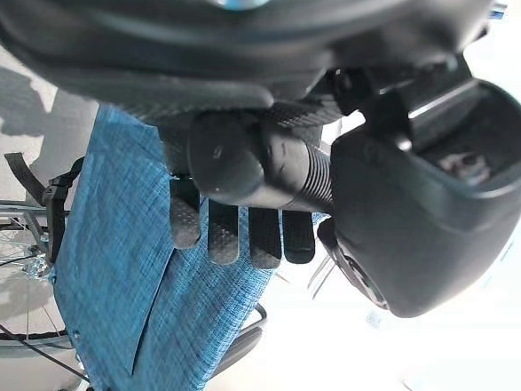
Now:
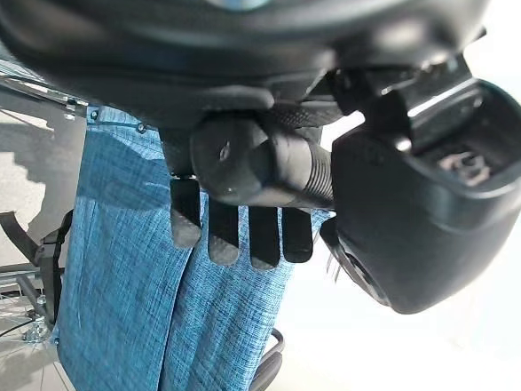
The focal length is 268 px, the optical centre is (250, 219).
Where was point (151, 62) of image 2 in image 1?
on the gripper
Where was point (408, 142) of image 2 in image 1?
on the gripper
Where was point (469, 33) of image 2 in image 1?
on the gripper
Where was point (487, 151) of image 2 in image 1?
on the gripper
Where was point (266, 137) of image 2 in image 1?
moved
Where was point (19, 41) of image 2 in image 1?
on the gripper
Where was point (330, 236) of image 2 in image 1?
on the gripper
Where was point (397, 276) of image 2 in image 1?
on the gripper
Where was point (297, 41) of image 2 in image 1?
on the gripper
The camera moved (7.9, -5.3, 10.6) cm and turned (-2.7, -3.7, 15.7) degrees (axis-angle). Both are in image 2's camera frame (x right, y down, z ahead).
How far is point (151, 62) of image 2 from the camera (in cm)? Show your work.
In image 1: it moves with the camera, so can't triangulate
Depth ≈ 5.0 cm
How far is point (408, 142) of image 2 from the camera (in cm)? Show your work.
In image 1: it moves with the camera, so can't triangulate
Depth ≈ 5.1 cm
